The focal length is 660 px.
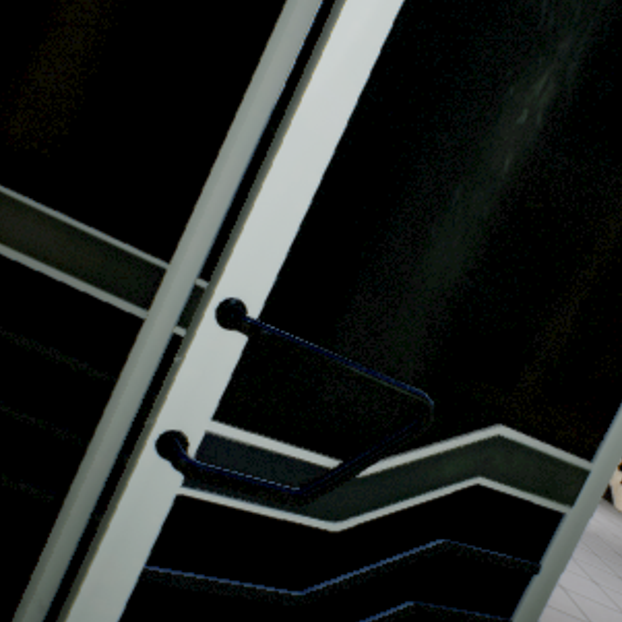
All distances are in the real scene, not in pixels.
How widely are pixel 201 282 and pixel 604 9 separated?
35.6 inches

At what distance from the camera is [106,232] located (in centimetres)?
143

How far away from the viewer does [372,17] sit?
3.28ft

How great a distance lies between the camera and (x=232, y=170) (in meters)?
1.39

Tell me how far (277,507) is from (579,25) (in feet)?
3.19

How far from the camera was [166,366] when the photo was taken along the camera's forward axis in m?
1.43

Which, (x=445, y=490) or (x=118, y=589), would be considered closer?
(x=118, y=589)

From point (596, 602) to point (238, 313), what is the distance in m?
4.09

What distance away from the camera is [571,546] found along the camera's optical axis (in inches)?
55.8

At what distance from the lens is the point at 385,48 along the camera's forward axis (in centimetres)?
103

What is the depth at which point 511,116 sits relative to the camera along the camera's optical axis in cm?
114

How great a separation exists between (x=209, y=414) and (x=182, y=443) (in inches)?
2.3

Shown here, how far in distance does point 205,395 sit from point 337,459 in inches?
10.9

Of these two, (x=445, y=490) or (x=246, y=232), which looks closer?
(x=246, y=232)

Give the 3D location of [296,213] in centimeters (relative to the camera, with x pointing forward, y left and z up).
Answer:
(101, 2, 14)

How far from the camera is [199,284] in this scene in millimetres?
1417

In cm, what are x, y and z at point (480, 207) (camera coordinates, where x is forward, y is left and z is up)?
(115, -30, 17)

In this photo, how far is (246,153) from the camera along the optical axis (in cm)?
139

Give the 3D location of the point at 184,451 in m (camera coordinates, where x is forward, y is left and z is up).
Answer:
(0.96, 0.18, -0.21)

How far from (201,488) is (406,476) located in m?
0.38
